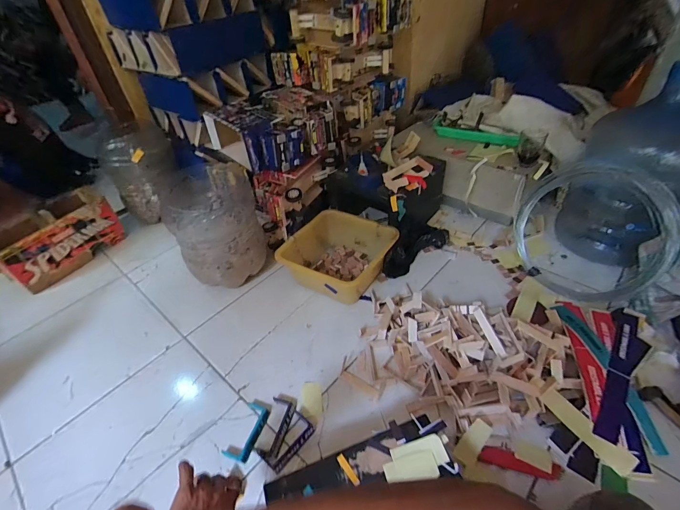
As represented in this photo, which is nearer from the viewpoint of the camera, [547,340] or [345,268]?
[547,340]

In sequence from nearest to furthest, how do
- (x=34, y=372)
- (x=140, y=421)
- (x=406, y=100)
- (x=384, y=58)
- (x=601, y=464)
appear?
(x=601, y=464)
(x=140, y=421)
(x=34, y=372)
(x=384, y=58)
(x=406, y=100)

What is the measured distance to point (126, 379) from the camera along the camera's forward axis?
2.749ft

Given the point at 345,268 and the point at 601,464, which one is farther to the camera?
the point at 345,268

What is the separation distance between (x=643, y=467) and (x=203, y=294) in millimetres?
1054

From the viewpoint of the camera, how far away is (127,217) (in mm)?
1324

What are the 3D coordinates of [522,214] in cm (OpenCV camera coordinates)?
(49.3, -11.0, 93.5)

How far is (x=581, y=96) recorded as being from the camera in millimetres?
1064

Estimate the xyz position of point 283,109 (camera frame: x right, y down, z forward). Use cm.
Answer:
(-18.5, -47.5, 113.4)

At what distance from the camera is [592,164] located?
883mm

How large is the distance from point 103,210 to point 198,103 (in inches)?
19.28

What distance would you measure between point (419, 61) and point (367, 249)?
0.793 m

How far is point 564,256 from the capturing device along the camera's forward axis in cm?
100.3

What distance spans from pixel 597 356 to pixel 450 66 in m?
1.142

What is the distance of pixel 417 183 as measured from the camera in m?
0.985

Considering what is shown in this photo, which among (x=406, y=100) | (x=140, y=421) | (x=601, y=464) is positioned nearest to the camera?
(x=601, y=464)

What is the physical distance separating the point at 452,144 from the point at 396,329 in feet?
2.283

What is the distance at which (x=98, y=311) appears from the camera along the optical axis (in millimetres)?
1011

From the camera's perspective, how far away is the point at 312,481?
1.708 feet

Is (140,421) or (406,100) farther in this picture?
(406,100)

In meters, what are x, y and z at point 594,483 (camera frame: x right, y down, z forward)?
(0.438, 0.393, 0.597)

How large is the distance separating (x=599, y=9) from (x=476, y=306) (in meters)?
0.971

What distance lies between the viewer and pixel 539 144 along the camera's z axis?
0.946m
